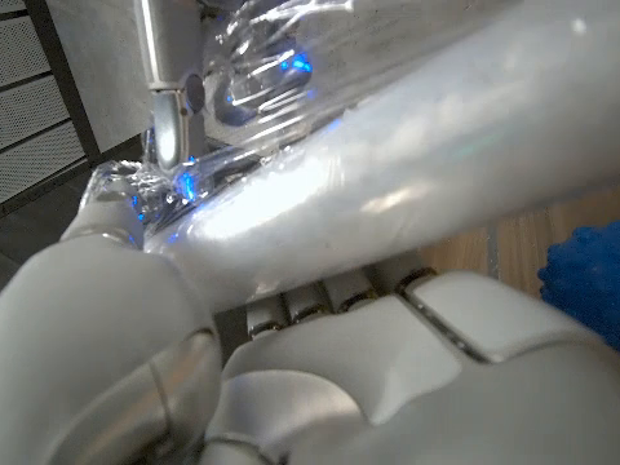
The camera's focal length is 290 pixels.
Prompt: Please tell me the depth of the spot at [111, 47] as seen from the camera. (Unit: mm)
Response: 1026 mm, roughly.

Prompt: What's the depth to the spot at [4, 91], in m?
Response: Roughly 0.963 m from the viewpoint.

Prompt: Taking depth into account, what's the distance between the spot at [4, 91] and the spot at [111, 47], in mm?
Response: Around 443 mm.

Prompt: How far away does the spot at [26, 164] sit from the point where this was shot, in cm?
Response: I'd say 107.8 cm.

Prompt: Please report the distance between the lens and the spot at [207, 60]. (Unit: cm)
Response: The depth is 11.2 cm.

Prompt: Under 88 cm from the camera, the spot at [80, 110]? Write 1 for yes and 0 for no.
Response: 0

